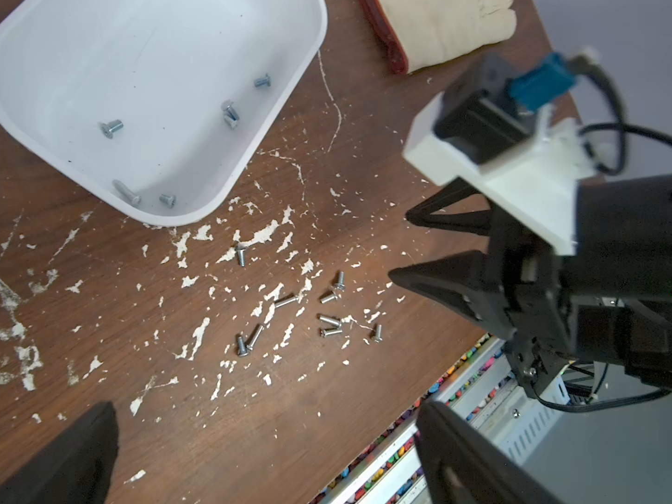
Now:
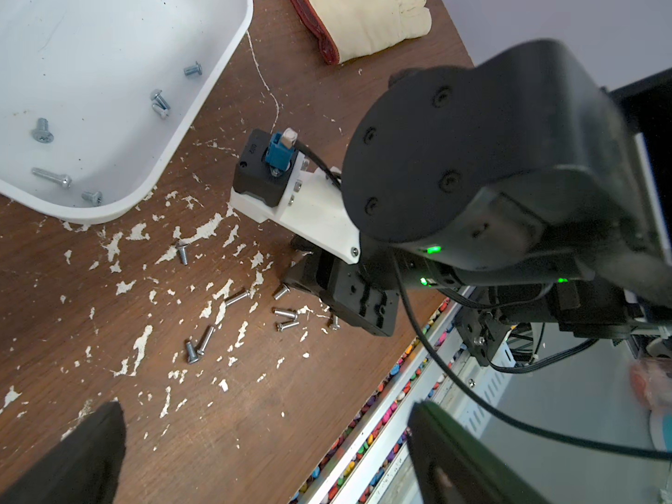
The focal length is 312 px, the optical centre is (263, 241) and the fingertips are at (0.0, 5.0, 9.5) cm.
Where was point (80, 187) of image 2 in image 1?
[157, 191]
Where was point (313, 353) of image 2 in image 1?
[353, 361]
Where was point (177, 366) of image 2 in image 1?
[228, 356]
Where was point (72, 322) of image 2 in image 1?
[145, 308]
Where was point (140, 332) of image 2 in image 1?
[199, 322]
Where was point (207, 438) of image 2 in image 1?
[249, 425]
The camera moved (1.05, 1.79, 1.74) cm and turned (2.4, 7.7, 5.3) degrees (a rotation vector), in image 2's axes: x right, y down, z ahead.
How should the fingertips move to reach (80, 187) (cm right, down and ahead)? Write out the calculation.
Match in image 1: (157, 191)
Lens distortion: small
With the camera's turn undone = (157, 191) rotated by (-2.4, -7.7, -5.3) degrees = (105, 214)
Disparity in y = 214 - 187 = 27 px
Pixels from centre = 214 - 241 = -27 px
Depth = (focal length * move down - pixels from centre * move ahead) / disparity = (312 * 1.79 - (-27) * 1.74) / 27 = (558.48 - (-46.98)) / 27 = 605.46 / 27 = 22.4 cm
Right of the camera ~ -13.1 cm
Down from the camera ~ -3.6 cm
Offset = (right, down, depth) - fingertips = (-13.1, -3.6, 22.4) - (0.0, 5.0, 9.5) = (-13.1, -8.6, 12.9) cm
Between the fingers? no
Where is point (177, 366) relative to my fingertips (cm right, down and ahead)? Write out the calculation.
Match in image 1: (228, 356)
Lens distortion: small
With the camera's turn undone = (228, 356) rotated by (-2.4, -7.7, -5.3) degrees = (196, 379)
Disparity in x = 196 - 177 = 19 px
Pixels from centre = 196 - 263 = -67 px
Depth = (focal length * move right - pixels from centre * move ahead) / disparity = (312 * 1.05 - (-67) * 1.74) / 19 = (327.6 - (-116.58)) / 19 = 444.18 / 19 = 23.4 cm
Right of the camera ~ -6.5 cm
Down from the camera ~ 8.8 cm
Offset = (right, down, depth) - fingertips = (-6.5, 8.8, 23.4) - (0.0, 5.0, 9.5) = (-6.5, 3.8, 13.9) cm
Between the fingers? no
